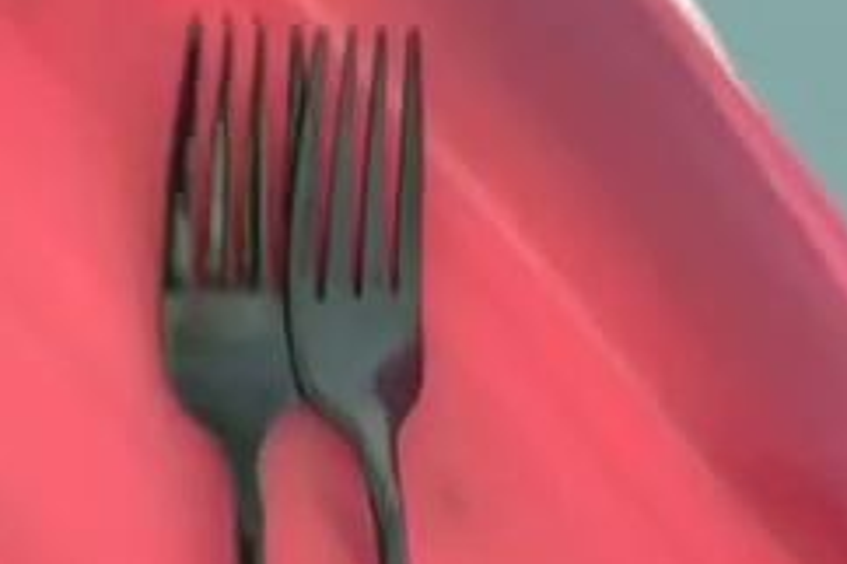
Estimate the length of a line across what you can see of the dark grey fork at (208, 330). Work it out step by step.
True size ~ 2.1 cm
Edge pixels: (167, 334), (285, 323)
Size in pixels = sqrt((285 - 167)**2 + (334 - 323)**2) = 119 px
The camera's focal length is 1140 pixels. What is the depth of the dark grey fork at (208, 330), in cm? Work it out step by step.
Distance = focal length * true size / size in pixels = 1140 * 2.1 / 119 = 20.1 cm
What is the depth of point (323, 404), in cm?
19.8
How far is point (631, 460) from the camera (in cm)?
21.9
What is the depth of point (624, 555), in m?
0.219
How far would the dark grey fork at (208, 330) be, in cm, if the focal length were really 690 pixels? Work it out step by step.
Distance = focal length * true size / size in pixels = 690 * 2.1 / 119 = 12.2 cm
